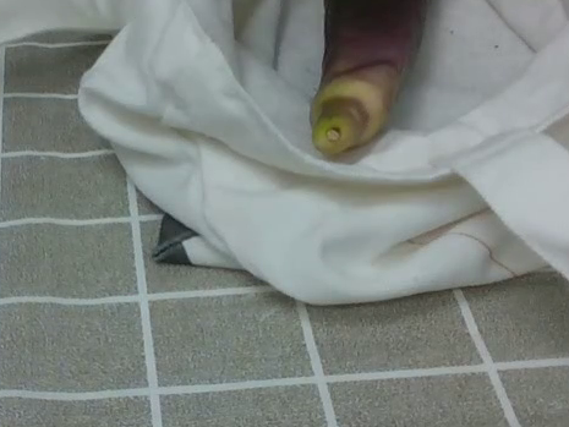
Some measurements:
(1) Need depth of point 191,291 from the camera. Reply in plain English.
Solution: Somewhere near 33.3 cm.
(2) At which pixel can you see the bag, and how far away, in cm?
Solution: 354,226, 31.8 cm
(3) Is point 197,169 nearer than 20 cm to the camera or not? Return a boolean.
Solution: false
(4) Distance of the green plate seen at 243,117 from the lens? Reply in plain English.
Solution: I'd need a view that shows the green plate, and this one doesn't.
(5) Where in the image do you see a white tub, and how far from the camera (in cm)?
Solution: I don't see the white tub anywhere in the frame.
